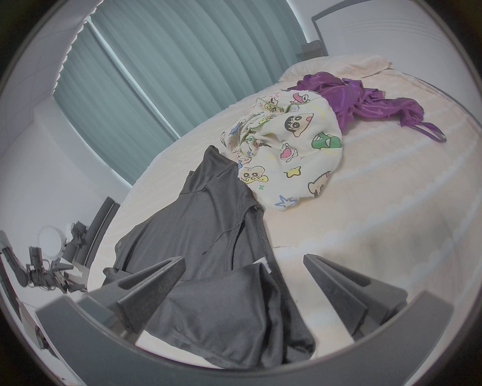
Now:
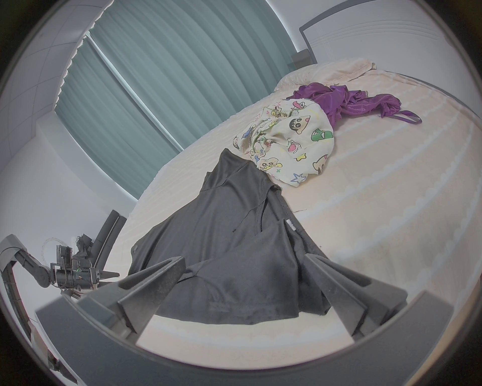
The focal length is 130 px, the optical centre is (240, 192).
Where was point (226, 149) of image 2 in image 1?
[211, 146]
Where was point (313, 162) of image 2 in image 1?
[309, 183]
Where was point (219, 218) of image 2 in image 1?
[192, 233]
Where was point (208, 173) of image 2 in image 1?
[190, 173]
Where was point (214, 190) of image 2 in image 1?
[193, 195]
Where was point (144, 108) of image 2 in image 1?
[141, 94]
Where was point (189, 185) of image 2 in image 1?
[173, 182]
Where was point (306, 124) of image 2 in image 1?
[307, 125]
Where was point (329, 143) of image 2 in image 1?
[334, 155]
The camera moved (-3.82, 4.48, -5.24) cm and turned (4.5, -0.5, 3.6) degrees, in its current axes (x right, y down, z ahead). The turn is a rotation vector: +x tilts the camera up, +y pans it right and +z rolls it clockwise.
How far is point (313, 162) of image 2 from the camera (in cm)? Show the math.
Match in image 1: (309, 183)
Lens distortion: too large to triangulate
Depth by eye: about 20.2 cm
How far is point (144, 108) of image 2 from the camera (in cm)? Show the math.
Match in image 1: (141, 94)
Lens distortion: too large to triangulate
Depth by eye: about 118.6 cm
